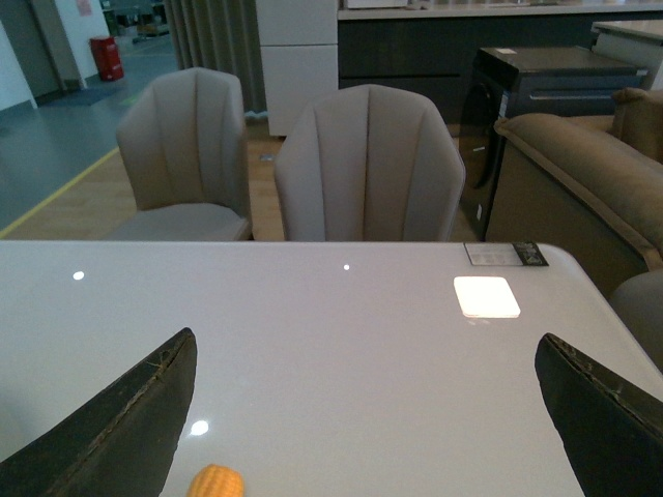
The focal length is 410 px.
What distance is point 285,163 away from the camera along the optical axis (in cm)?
101.0

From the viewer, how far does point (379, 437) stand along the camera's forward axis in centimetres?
46.7

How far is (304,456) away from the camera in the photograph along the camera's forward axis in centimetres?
44.4

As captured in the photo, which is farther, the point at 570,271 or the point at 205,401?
the point at 570,271

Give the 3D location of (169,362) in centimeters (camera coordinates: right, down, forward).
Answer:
(-3.3, 2.3, 8.4)

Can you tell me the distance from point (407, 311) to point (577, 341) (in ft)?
0.803

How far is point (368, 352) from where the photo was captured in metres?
0.578

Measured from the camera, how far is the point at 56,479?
0.189 feet

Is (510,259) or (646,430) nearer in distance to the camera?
(646,430)

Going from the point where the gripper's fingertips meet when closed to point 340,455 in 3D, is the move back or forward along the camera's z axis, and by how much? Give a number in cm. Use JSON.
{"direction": "forward", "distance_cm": 34.8}

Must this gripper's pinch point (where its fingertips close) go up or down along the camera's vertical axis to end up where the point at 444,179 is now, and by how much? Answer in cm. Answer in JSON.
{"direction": "up", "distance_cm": 20.6}

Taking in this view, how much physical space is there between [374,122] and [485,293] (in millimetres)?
552

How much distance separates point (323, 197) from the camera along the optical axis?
1095 millimetres

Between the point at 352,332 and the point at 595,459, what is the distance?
1.758 feet

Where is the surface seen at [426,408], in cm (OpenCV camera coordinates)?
(11.5, 18.8, 49.8)

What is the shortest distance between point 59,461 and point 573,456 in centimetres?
9.8

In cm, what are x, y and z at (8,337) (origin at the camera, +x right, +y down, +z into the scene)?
(-47.9, 12.4, 60.6)

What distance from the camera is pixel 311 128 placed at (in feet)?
3.362

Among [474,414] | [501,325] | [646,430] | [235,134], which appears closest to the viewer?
[646,430]

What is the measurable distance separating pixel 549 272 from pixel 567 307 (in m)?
0.092

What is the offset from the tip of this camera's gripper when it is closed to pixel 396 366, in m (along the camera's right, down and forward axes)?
(0.079, 0.129, 0.455)

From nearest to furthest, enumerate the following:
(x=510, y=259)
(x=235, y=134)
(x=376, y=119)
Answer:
(x=510, y=259), (x=376, y=119), (x=235, y=134)

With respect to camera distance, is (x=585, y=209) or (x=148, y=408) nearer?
(x=148, y=408)

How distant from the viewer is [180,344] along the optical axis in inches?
3.58

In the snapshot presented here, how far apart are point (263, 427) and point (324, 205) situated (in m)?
0.714

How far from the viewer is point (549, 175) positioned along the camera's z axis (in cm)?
143.2

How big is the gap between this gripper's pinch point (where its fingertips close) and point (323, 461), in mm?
396
